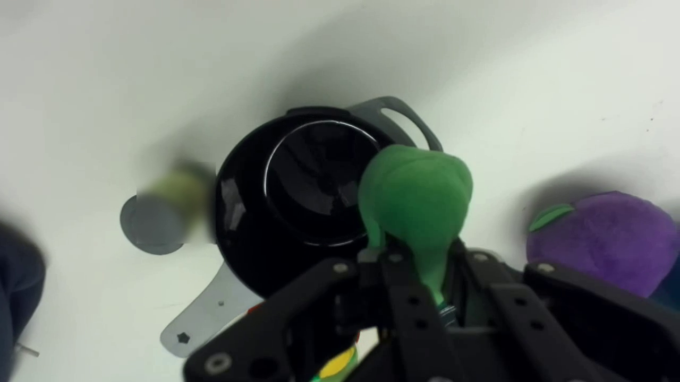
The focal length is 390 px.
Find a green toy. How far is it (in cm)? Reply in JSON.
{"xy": [417, 196], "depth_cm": 14.9}
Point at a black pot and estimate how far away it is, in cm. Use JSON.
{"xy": [313, 196], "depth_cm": 28.6}
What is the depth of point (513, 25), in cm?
24.1
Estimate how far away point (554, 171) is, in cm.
27.4
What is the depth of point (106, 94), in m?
0.280
